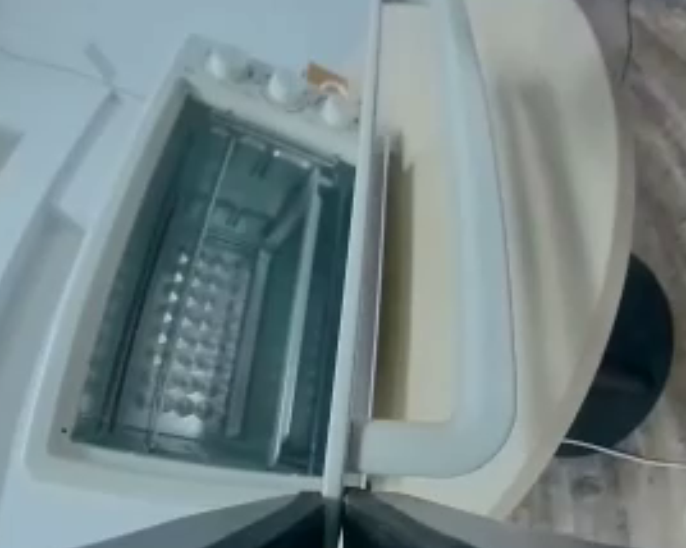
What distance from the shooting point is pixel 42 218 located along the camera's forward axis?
3.775ft

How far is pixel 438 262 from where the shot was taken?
1.148ft

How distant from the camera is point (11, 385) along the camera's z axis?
3.040ft

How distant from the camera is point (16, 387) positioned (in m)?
0.933

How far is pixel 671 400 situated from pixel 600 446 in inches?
7.98

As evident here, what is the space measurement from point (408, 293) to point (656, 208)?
928 millimetres

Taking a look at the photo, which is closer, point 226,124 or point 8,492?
point 226,124

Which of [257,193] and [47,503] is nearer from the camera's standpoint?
[257,193]

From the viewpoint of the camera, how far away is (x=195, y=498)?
0.224 metres

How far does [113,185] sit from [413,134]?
331 mm

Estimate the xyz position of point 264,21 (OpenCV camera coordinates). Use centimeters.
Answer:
(-29.1, -98.5, 135.1)

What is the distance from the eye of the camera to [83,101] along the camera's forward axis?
4.497ft

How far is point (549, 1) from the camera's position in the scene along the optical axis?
11.17 inches

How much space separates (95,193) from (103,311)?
4.343 feet

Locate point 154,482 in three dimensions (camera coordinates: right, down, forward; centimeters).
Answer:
(-12.1, 13.5, 21.3)

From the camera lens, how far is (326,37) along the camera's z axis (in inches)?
55.83

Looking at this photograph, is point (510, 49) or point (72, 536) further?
point (72, 536)

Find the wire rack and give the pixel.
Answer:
(216, 295)
